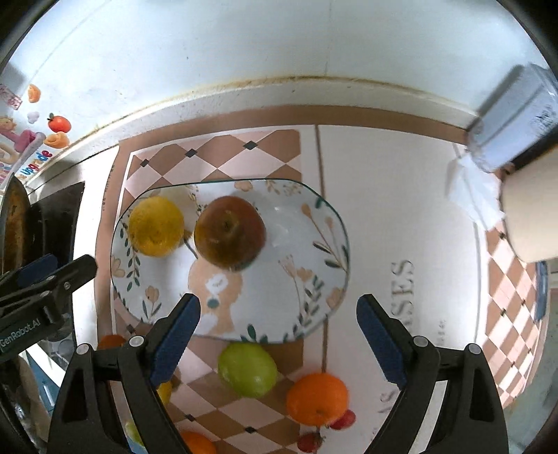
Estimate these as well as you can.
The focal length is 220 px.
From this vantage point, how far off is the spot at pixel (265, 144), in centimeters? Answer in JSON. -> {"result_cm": 25.2}
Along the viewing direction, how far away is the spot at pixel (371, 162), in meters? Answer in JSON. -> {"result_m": 0.235}
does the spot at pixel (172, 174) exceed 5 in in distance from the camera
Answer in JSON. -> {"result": true}
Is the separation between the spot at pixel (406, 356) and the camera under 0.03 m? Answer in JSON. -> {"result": false}
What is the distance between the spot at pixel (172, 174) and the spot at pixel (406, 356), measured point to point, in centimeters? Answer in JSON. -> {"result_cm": 30.3}
